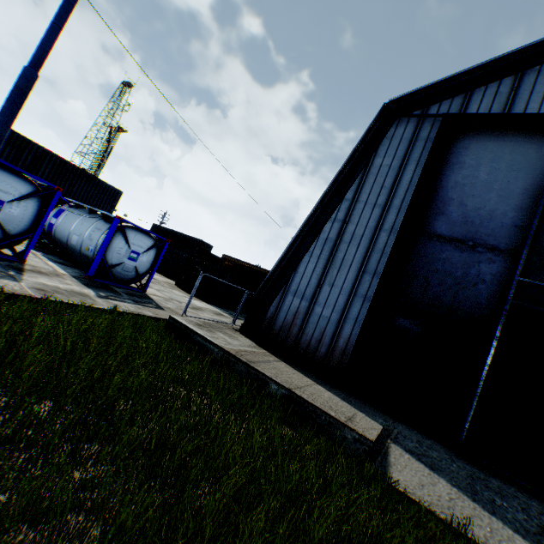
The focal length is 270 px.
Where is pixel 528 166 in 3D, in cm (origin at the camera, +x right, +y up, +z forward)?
(844, 347, 898)

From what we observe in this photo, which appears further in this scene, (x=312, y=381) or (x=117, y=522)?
(x=312, y=381)

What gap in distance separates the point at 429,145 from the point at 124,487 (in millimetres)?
12518

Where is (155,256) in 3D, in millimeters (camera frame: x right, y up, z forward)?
(-6085, 778, 14412)

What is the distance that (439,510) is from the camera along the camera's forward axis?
16.1 ft

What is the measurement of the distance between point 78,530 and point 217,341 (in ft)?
19.8

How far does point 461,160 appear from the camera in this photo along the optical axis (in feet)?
32.8

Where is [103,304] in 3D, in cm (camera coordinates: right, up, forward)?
(-551, -106, 901)

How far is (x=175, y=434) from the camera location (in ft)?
12.2

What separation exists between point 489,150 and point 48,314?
14.0 m

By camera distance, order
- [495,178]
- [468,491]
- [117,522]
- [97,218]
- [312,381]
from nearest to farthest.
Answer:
[117,522]
[468,491]
[312,381]
[495,178]
[97,218]

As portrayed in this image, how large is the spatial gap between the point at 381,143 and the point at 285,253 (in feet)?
19.4

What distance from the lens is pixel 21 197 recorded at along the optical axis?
9.38m

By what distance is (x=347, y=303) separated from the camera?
32.7 feet

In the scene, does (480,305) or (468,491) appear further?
(480,305)

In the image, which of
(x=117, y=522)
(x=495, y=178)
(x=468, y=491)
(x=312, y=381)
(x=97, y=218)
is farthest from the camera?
(x=97, y=218)

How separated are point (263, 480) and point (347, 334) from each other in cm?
674

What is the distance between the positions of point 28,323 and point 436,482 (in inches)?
338

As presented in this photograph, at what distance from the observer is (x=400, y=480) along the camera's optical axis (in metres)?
5.37

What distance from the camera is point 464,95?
10090 millimetres

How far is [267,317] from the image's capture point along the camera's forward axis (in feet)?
37.2

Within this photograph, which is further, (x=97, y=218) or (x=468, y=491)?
(x=97, y=218)

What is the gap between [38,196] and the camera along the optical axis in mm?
9853
